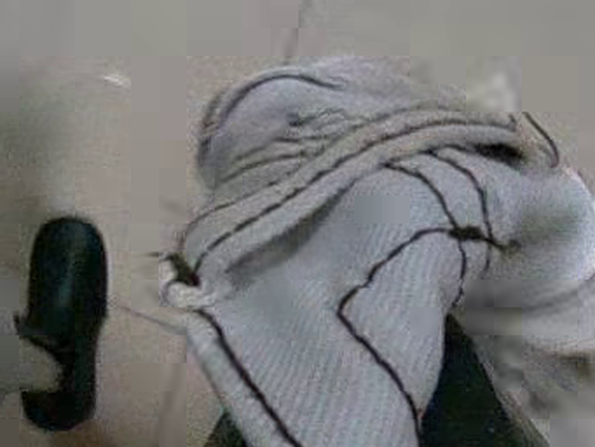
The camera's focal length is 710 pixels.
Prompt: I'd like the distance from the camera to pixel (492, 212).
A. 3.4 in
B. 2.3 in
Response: A

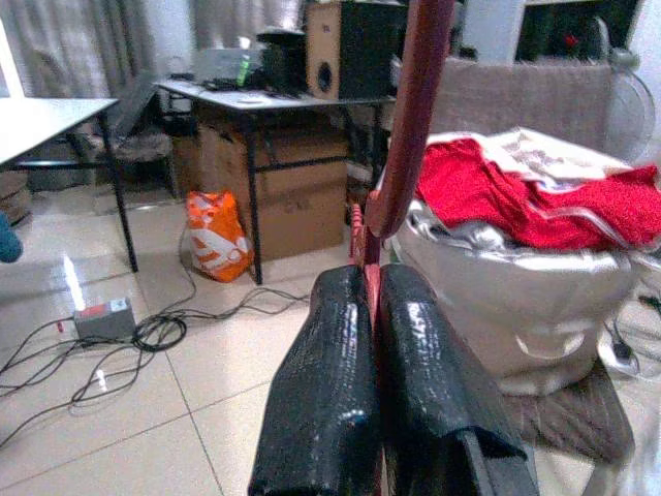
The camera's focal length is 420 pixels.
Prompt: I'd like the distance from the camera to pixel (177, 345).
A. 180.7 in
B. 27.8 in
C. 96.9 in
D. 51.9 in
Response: D

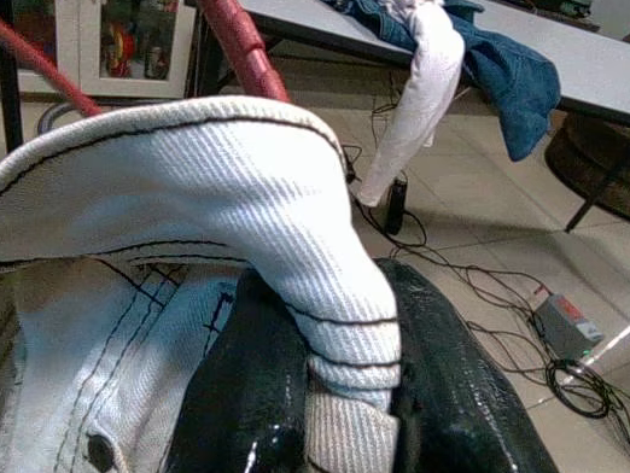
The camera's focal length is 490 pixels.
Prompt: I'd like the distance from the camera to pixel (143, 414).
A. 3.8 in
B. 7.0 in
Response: A

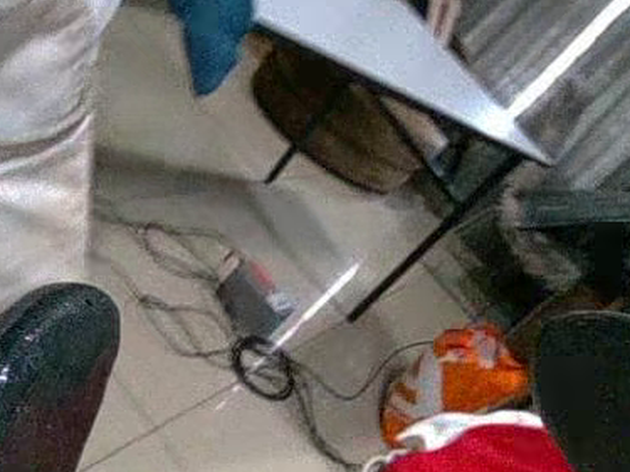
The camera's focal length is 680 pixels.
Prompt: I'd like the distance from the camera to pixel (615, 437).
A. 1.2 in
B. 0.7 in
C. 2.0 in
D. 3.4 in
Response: D

